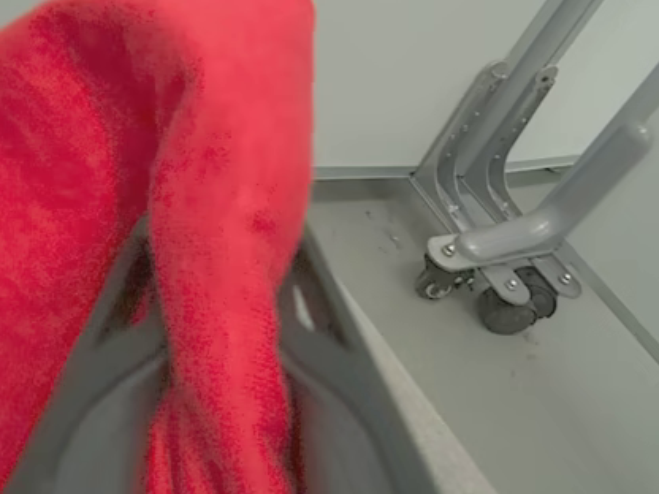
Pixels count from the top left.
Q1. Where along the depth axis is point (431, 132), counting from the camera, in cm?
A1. 87 cm.

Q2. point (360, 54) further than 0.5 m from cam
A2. Yes.

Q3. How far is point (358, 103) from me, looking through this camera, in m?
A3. 0.78 m.

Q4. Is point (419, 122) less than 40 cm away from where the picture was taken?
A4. No.

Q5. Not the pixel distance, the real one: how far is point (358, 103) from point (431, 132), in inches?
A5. 5 in.

